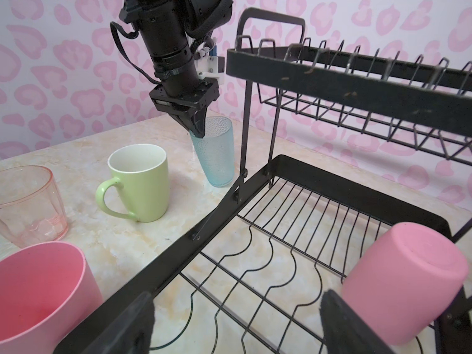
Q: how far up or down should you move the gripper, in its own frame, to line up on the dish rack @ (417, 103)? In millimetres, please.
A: 73 up
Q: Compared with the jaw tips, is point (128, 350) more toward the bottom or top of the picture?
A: bottom
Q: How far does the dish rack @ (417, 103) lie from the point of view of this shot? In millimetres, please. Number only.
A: 119
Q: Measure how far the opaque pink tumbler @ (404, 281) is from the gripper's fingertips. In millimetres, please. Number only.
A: 179
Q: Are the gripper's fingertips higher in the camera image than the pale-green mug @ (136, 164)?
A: no
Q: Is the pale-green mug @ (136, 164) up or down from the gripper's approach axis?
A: down
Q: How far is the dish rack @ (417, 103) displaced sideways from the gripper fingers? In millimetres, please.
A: 105 right
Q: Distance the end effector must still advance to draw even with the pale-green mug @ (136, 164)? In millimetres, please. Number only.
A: 272
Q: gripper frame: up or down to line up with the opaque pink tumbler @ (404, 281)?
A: down
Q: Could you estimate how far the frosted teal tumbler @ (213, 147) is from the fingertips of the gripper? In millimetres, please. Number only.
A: 298
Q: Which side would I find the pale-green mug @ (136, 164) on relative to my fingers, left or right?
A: left
